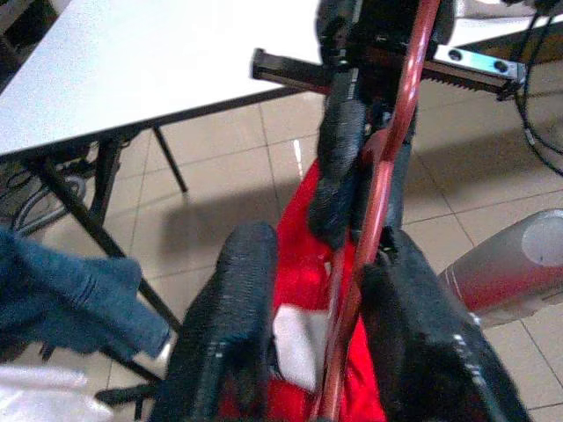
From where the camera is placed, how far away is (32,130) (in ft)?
1.748

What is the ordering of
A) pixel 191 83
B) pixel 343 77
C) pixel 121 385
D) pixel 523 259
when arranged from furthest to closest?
1. pixel 121 385
2. pixel 191 83
3. pixel 523 259
4. pixel 343 77

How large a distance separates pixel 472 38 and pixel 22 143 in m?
0.663

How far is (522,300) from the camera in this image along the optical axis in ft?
1.294

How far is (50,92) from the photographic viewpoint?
1.964 ft

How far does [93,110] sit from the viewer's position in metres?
0.533

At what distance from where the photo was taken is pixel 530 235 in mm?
379

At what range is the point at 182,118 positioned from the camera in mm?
500

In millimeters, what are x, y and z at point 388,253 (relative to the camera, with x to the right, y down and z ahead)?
(22, 9, 78)

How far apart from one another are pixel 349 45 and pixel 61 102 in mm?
584

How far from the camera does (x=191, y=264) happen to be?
1.129m

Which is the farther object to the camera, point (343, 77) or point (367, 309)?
point (343, 77)

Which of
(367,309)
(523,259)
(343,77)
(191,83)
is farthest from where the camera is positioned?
(191,83)

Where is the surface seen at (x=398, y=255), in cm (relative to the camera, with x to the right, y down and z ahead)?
(2.4, 0.9, 7.6)

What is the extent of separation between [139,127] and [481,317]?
1.706ft

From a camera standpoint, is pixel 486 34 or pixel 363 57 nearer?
pixel 363 57

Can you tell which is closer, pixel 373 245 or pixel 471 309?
pixel 373 245

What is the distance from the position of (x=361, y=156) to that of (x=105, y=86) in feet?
1.904

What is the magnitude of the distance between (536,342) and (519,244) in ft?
2.093

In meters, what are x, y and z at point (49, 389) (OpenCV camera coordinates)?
(-0.261, 0.195, 0.397)

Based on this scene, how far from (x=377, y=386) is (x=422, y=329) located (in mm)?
20

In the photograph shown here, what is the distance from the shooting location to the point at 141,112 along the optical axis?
1.653 ft

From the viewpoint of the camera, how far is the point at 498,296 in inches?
16.15
